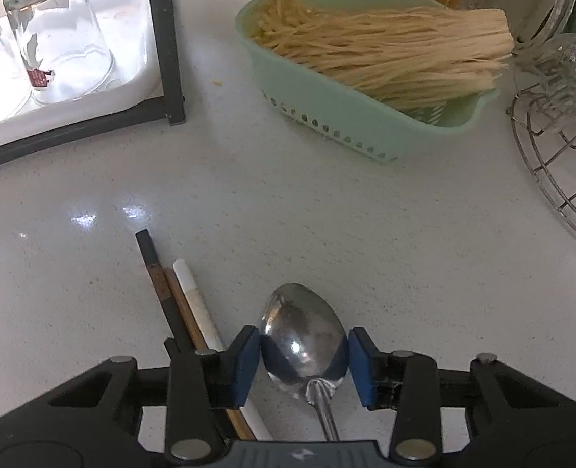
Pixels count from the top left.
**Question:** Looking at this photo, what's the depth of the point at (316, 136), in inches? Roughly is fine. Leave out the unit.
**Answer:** 9

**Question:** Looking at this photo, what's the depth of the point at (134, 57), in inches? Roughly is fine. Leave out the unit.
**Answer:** 9

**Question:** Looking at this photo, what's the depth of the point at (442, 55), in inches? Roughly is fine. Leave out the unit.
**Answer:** 7

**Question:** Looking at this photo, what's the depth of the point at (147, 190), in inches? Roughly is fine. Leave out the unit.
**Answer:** 8

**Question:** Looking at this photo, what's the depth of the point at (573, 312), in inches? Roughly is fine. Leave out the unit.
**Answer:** 8

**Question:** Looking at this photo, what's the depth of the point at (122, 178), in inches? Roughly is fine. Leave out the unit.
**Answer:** 8

